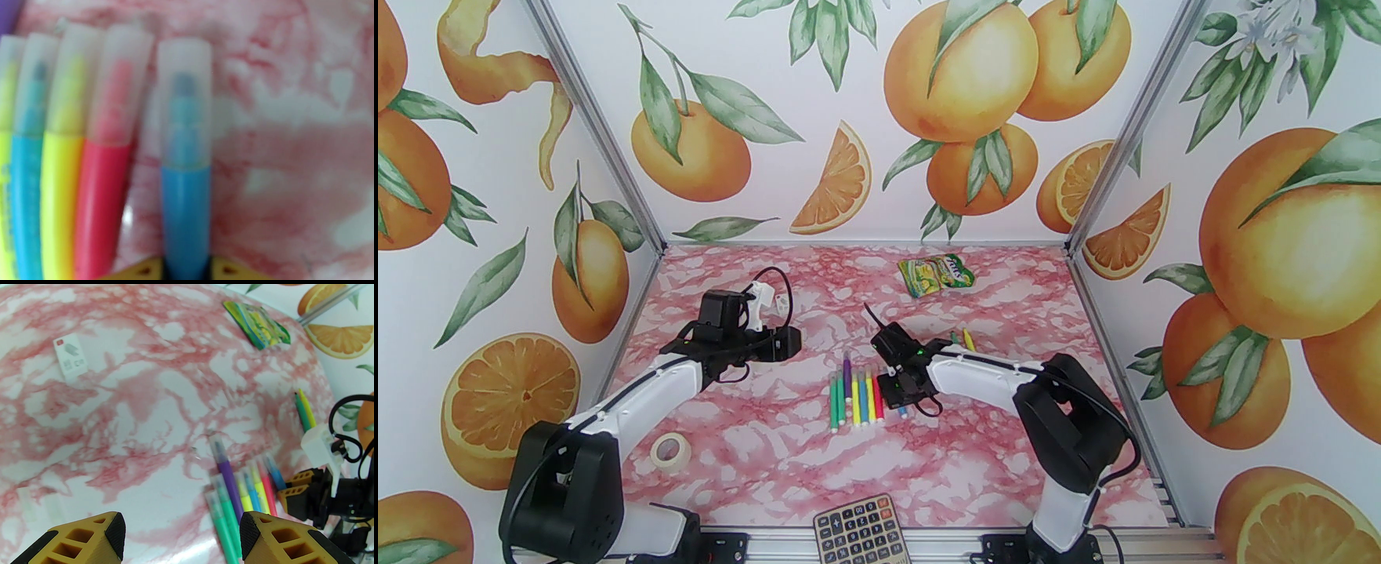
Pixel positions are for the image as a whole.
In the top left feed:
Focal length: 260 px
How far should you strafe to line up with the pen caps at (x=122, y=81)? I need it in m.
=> left by 0.022 m
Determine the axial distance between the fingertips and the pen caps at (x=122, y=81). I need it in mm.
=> about 21 mm
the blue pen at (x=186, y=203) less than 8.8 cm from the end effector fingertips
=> yes
